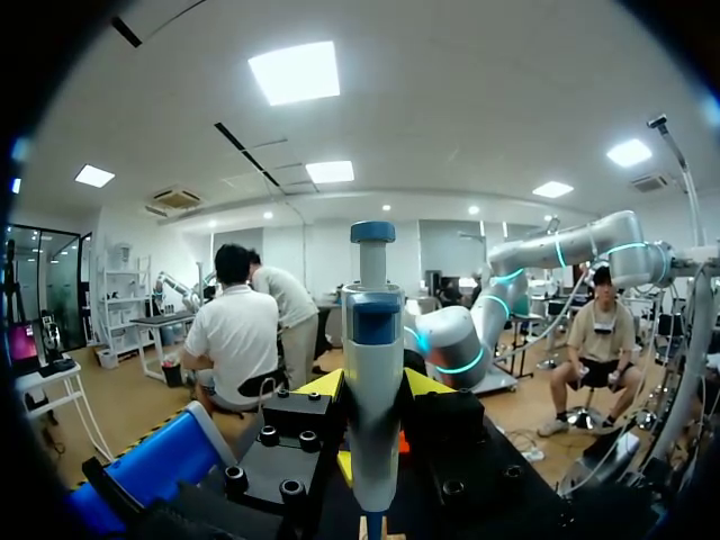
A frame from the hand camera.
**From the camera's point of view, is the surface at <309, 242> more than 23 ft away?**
No.

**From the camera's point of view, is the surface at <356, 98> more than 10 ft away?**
No.

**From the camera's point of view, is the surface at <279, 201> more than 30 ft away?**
No.

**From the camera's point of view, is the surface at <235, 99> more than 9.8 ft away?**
No.

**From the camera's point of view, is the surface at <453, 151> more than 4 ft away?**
Yes.

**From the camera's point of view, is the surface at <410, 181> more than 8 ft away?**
Yes.

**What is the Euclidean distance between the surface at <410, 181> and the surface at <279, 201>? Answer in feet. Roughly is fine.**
7

